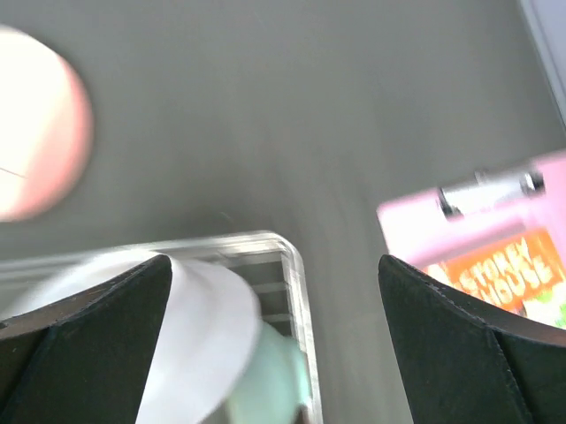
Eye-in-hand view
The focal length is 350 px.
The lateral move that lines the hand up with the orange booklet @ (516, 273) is 22cm right.
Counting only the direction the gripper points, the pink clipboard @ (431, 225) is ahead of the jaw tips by 13cm.
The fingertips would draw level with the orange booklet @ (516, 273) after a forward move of 8cm.
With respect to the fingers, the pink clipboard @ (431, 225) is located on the right.
